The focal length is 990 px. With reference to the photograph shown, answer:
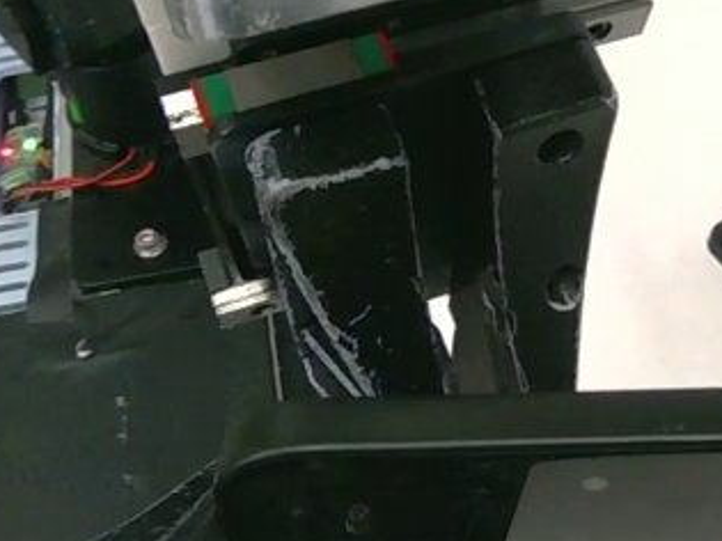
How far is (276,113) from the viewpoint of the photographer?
0.147 m

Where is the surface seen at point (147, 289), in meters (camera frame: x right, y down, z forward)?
(-0.090, 0.009, 0.456)

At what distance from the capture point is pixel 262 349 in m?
0.434

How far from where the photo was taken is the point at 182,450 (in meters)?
0.410

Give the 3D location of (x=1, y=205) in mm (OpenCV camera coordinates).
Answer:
(-162, -29, 493)

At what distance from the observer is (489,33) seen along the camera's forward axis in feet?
0.501

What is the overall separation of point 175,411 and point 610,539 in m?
0.324

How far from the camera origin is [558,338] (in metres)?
0.183

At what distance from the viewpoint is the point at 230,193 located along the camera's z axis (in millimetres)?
160

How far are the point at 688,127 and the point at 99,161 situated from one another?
0.934ft

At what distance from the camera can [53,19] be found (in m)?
0.451

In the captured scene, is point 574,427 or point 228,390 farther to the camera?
point 228,390

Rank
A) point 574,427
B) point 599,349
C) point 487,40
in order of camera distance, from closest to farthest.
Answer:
point 574,427, point 487,40, point 599,349

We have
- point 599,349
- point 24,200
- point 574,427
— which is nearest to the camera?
point 574,427

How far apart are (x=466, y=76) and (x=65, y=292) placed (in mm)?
341

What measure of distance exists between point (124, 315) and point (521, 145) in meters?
0.324

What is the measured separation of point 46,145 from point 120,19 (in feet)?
0.248

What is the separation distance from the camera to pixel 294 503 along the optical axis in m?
0.114

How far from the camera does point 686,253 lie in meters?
0.441

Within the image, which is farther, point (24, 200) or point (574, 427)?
point (24, 200)

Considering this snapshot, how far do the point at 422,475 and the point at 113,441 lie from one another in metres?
0.326

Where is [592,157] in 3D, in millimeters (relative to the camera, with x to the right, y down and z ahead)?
(38, -19, 158)
